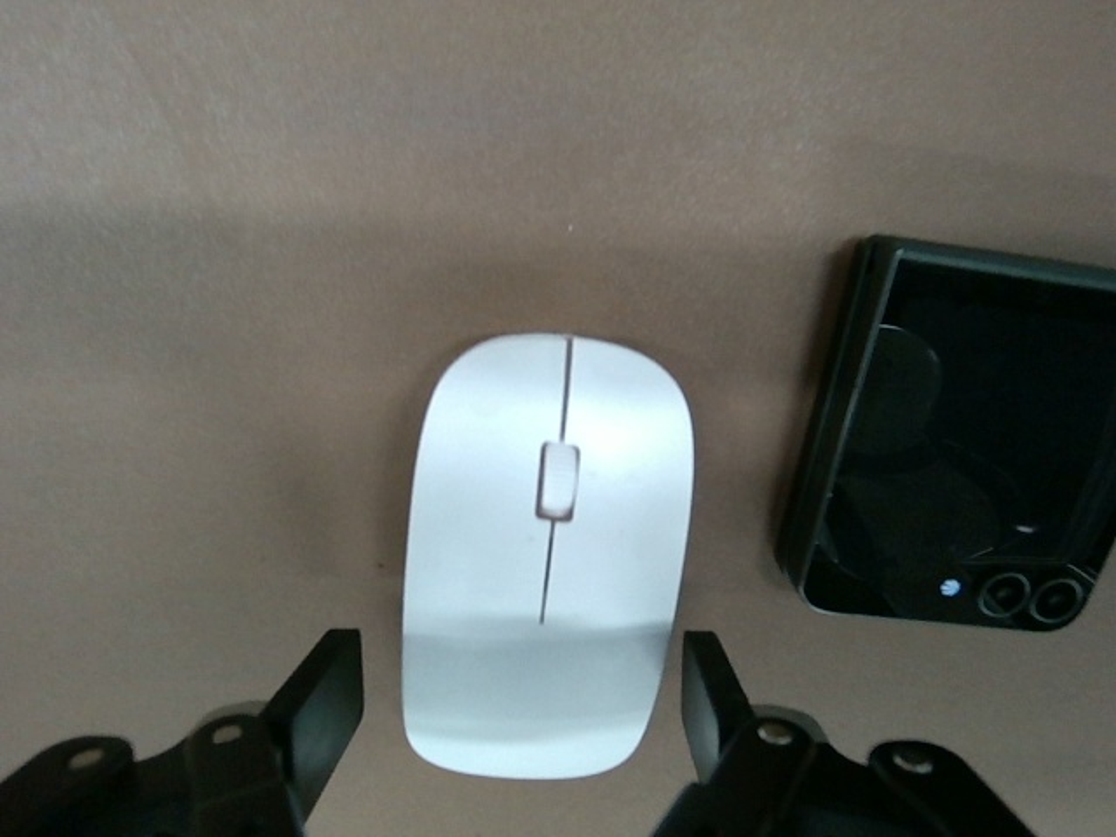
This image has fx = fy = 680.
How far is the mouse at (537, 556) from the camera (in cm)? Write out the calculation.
Real span: about 5.6 cm
Opposite edges: (406, 543), (680, 571)
Span in pixels = sqrt((680 - 406)^2 + (571 - 543)^2) = 275 px
Distance from the camera = focal length * real span / span in pixels = 680 * 5.6 / 275 = 13.8 cm
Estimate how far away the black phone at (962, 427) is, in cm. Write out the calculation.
Real span: about 8.4 cm
Opposite edges: (934, 620), (989, 252)
Span in pixels = sqrt((989 - 934)^2 + (620 - 252)^2) = 372 px
Distance from the camera = focal length * real span / span in pixels = 680 * 8.4 / 372 = 15.4 cm
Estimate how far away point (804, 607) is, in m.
0.167
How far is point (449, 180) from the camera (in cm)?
13.2
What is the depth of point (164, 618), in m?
0.158
